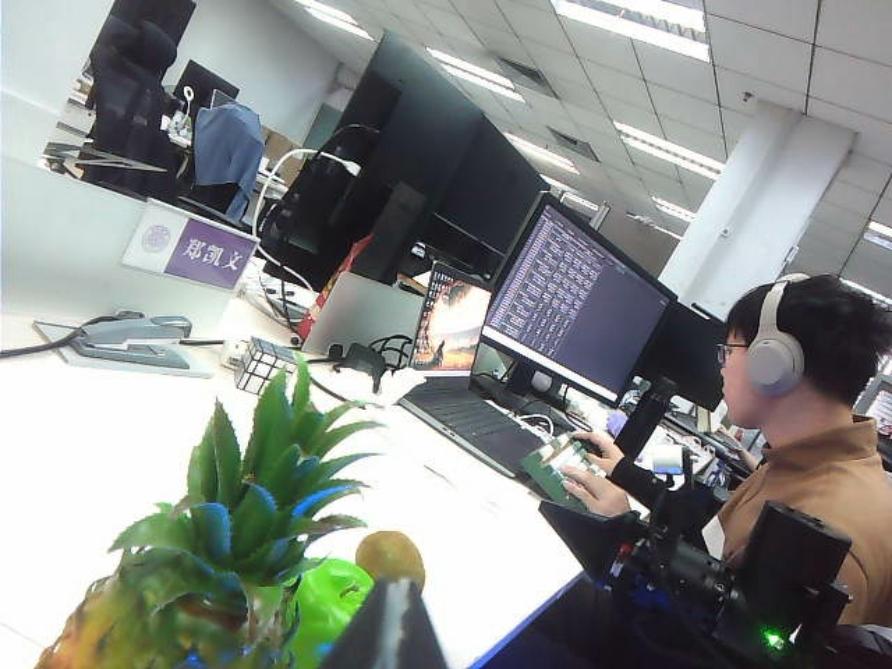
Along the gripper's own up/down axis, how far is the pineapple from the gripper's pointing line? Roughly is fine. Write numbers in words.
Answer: down fourteen centimetres
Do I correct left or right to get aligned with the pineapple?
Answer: left
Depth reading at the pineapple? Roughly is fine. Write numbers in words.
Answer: twenty-six centimetres
